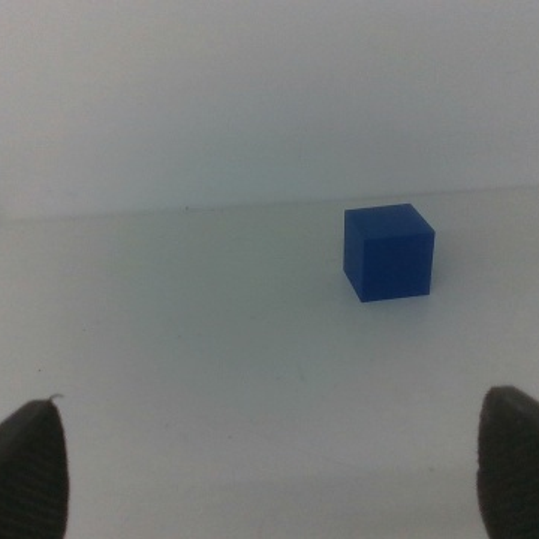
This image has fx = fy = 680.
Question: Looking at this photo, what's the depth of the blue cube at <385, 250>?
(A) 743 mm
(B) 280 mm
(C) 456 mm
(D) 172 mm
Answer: C

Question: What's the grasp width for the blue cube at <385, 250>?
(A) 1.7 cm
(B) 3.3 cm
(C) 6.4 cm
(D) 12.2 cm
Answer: C

